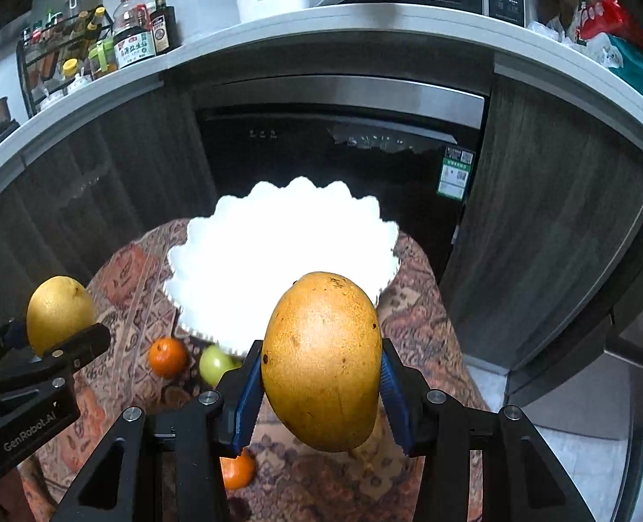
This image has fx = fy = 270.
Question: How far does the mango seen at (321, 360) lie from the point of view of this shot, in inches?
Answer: 3.5 inches

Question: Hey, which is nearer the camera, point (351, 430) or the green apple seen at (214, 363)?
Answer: point (351, 430)

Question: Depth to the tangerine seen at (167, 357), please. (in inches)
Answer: 9.8 inches

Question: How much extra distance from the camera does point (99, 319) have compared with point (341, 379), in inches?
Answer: 9.2 inches

